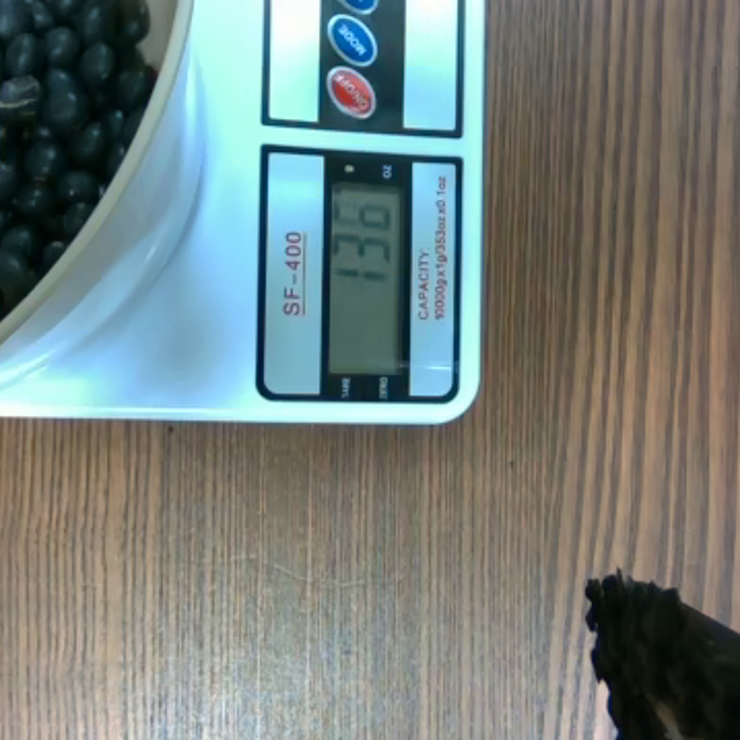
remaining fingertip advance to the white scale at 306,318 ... 9.6 centimeters.
